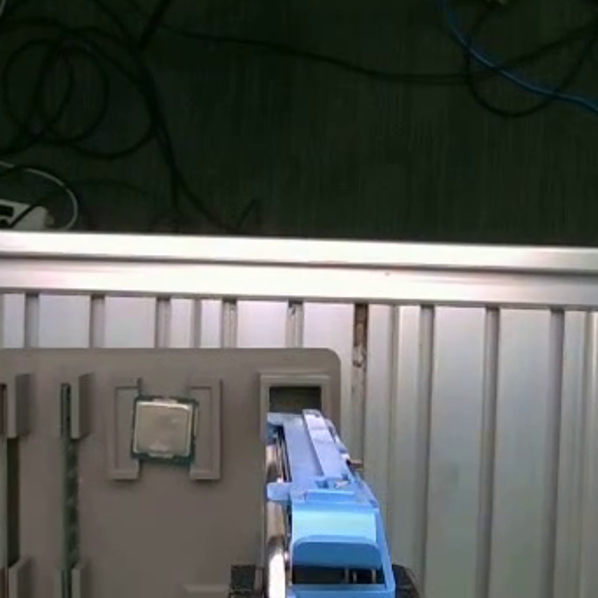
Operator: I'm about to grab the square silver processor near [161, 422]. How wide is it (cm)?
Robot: Maybe 4 cm.
